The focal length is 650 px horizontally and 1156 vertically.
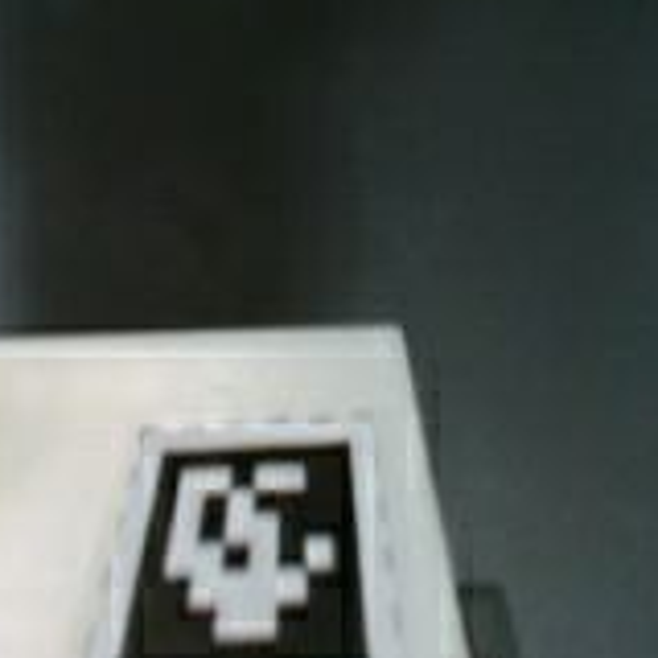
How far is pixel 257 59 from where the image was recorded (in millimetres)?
130

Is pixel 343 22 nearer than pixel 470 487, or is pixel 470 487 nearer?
pixel 343 22

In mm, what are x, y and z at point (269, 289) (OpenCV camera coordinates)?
(-13, -5, 139)

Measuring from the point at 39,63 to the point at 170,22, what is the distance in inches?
1.05

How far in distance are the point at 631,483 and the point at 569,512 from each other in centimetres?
1.4

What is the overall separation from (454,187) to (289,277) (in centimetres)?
3.6

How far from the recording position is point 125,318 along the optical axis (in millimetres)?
139

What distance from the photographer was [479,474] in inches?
5.89

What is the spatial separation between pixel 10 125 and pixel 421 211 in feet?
0.279

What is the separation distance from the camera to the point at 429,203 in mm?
137

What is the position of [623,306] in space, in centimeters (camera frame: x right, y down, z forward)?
(6.4, -0.3, 14.4)

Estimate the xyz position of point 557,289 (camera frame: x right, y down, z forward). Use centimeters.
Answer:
(4.9, -0.5, 14.2)

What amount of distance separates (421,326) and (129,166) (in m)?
0.065

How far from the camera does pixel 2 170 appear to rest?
13.1cm

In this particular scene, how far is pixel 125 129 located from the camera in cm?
13.1

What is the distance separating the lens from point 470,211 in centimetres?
13.8

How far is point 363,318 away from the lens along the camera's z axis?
141mm

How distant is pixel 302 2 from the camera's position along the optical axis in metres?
0.128

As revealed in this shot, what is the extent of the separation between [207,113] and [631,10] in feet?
0.284
